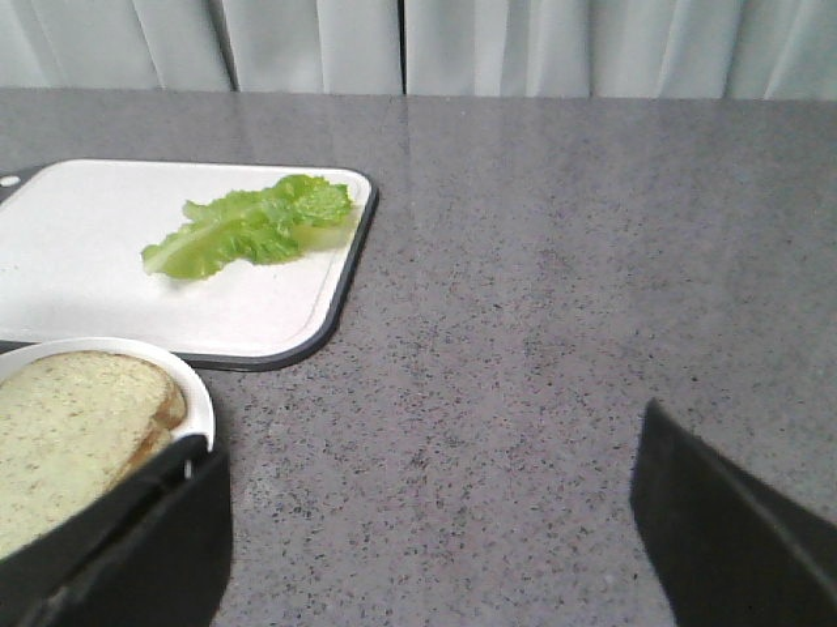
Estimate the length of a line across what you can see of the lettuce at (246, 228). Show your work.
True size ≈ 15.1 cm
Edge pixels: (141, 255), (350, 202)
Apparent size = √((350 - 141)² + (255 - 202)²) = 216 px
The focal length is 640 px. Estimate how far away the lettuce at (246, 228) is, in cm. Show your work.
Distance = focal length · true size / apparent size = 640 · 15.1 / 216 = 44.7 cm
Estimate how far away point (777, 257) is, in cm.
46.2
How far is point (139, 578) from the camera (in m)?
0.084
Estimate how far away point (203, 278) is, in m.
0.453
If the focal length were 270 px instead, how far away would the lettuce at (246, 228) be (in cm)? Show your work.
Distance = focal length · true size / apparent size = 270 · 15.1 / 216 = 18.9 cm
